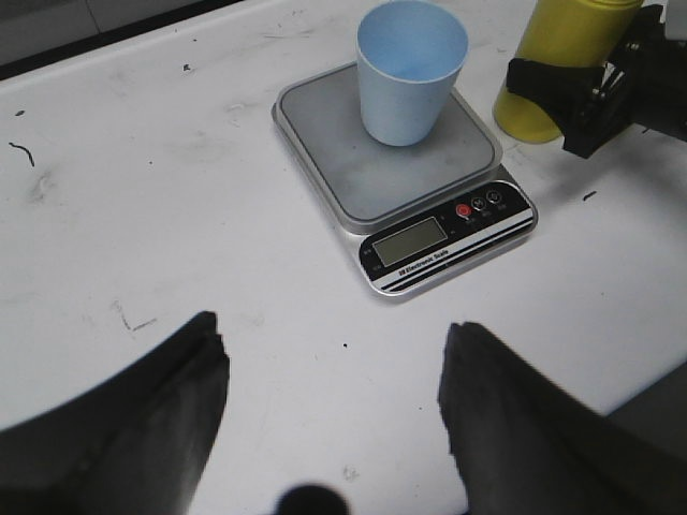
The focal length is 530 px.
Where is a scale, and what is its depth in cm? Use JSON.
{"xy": [423, 211], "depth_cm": 40.3}
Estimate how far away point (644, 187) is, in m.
0.45
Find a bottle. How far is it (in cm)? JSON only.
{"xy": [569, 32], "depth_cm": 36.3}
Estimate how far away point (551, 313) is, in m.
0.39
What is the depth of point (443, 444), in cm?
34.5
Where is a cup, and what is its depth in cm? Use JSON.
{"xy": [411, 42], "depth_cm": 38.5}
